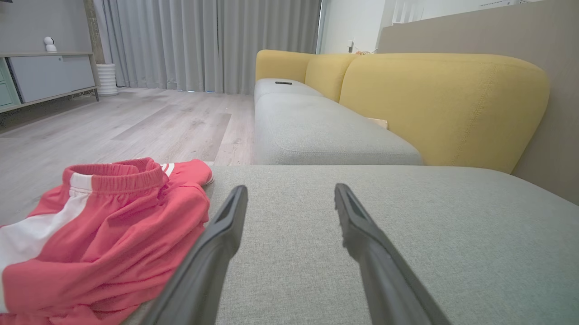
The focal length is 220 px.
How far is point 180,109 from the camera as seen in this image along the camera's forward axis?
2.41 m

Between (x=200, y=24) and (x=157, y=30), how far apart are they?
0.64 m

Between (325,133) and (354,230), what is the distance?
2.394 ft

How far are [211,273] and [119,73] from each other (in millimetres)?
4476

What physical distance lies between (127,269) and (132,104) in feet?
9.55

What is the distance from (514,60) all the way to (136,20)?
4.23 m

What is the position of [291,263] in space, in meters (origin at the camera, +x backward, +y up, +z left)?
(-0.248, -0.103, -0.002)

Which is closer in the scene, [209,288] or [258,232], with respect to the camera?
[209,288]

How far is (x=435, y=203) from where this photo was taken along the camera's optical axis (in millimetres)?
380

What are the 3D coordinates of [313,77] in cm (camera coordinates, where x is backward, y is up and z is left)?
(-243.1, 104.6, -26.6)

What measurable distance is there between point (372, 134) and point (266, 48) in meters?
3.28

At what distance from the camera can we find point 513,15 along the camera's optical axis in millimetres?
800

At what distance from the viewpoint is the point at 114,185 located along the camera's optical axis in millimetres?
190

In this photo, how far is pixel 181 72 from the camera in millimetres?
3453

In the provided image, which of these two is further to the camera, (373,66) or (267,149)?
(373,66)

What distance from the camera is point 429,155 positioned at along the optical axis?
2.700 ft

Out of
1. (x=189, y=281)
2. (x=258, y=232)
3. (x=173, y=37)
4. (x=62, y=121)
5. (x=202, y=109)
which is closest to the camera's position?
(x=189, y=281)

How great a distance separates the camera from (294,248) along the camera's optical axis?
0.27 metres

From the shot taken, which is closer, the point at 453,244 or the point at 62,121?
the point at 453,244

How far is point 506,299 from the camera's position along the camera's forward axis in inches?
9.02

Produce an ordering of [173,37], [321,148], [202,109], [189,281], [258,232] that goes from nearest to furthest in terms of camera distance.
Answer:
[189,281]
[258,232]
[321,148]
[202,109]
[173,37]

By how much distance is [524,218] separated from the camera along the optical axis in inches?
14.52

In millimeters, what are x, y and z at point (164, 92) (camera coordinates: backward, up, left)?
(-3288, 1211, 1887)
